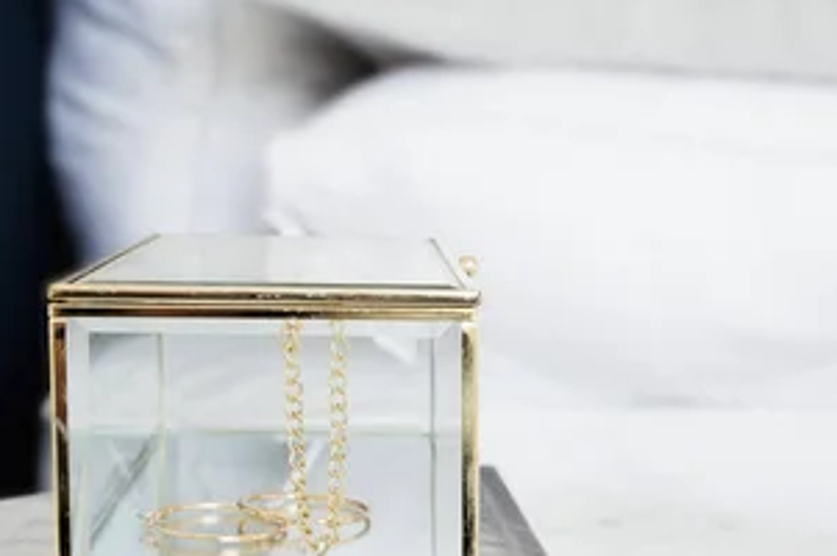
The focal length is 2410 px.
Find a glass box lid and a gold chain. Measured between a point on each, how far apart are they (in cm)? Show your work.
Glass box lid: pixel (273, 273), depth ≈ 65.6 cm
Gold chain: pixel (335, 435), depth ≈ 67.4 cm
Difference in the image plane ≈ 4.9 cm
Depth difference = 67.4 - 65.6 = 1.8 cm
Straight-line distance = √(difference in the image plane² + depth difference²) = √(4.9² + 1.8²) = 5.2 cm
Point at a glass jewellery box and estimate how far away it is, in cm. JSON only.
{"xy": [268, 421], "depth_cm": 70.3}
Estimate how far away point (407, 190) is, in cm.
101.3
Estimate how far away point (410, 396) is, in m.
0.680
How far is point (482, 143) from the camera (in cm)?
101.9
